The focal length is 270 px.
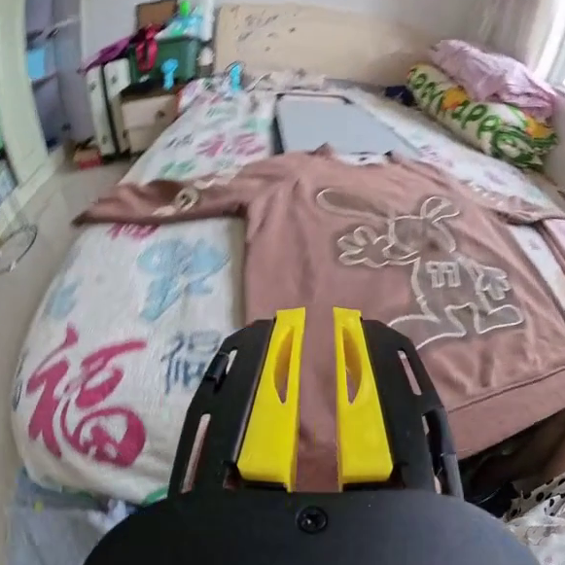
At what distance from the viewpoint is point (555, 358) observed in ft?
1.092

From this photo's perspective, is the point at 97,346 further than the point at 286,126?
No

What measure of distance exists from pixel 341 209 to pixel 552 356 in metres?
0.545

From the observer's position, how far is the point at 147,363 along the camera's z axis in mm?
355

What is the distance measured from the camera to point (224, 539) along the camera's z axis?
0.129ft

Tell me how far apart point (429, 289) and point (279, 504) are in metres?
0.482

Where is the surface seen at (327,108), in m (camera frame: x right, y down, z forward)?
(0.212, -0.935, 1.290)

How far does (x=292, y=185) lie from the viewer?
66.0 centimetres

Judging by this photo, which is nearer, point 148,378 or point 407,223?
point 148,378

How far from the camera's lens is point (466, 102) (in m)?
1.223

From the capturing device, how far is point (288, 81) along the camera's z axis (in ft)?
5.649

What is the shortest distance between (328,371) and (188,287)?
27.6 cm

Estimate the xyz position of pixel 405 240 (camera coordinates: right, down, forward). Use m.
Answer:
(0.255, -0.092, 0.533)

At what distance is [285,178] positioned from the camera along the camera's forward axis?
680 mm

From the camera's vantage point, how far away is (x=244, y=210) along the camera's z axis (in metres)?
0.581

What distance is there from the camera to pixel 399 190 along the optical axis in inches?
26.74

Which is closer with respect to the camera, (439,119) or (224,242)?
(224,242)

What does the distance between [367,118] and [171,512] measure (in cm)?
153.3

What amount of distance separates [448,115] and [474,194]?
1.108 m

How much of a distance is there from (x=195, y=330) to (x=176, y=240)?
0.764 ft

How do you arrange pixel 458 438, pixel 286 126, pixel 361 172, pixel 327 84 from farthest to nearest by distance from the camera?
pixel 327 84, pixel 286 126, pixel 361 172, pixel 458 438

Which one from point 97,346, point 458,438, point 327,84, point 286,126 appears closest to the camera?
point 458,438

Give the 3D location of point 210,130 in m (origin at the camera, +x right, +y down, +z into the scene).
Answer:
(-0.310, -0.627, 1.031)
